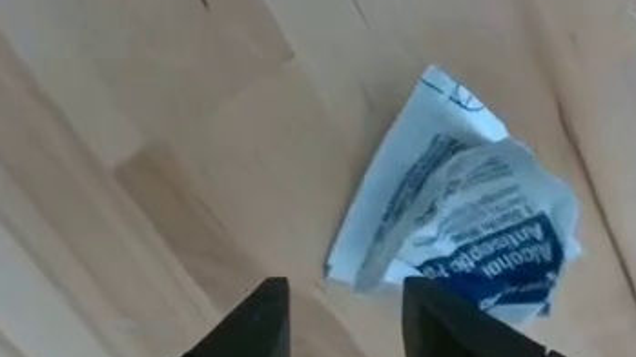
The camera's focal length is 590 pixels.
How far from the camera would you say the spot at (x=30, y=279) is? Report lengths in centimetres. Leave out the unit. 12.5
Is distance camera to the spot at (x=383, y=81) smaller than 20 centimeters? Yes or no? Yes
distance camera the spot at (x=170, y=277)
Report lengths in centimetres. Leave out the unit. 12.7
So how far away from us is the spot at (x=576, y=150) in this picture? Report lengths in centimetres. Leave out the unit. 12.1
